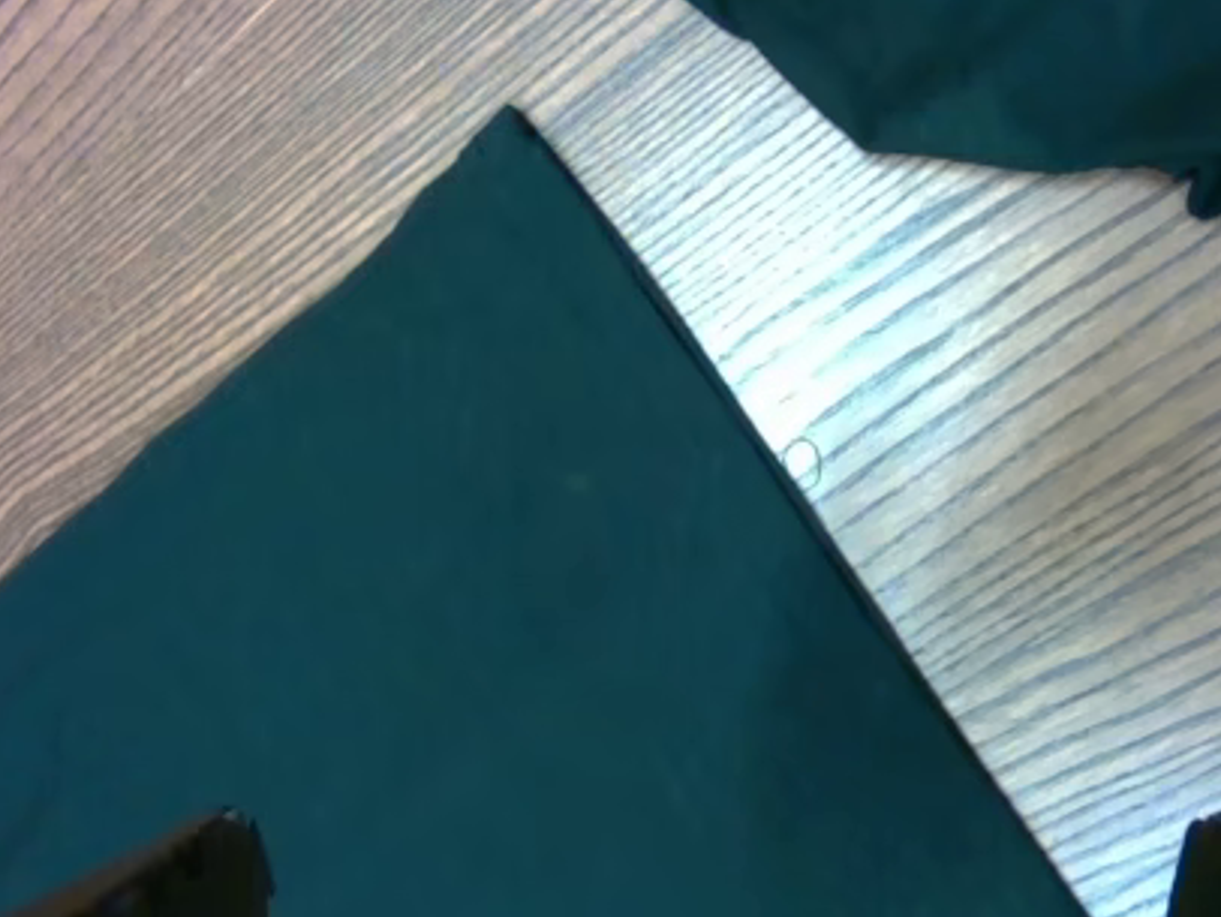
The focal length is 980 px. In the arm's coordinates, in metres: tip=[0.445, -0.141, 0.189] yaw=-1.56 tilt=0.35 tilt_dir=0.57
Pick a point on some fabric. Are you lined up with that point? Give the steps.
Fabric: pixel (449, 614)
Spot straight below the gripper: (849, 539)
Error right in the picture: about -0.126 m
Error up in the picture: about -0.031 m
Picture right, in the arm's axes = (cos(yaw), sin(yaw)) = (cos(-1.56), sin(-1.56)) = (0.011, -1.000)
Picture up, in the arm's axes = (-sin(yaw), cos(yaw)) = (1.000, 0.011)
Move = error right * picture right + error up * picture up = -0.126 * (0.011, -1.000) + (-0.031) * (1.000, 0.011) = (-0.032, 0.126) m
Target = tip + move = (0.445, -0.141) + (-0.032, 0.126) = (0.413, -0.015) m
Length of the move = sqrt((-0.032)^2 + 0.126^2) = 0.130 m
Lined up (within 0.02 m)? 0.130 >= 0.02, so no
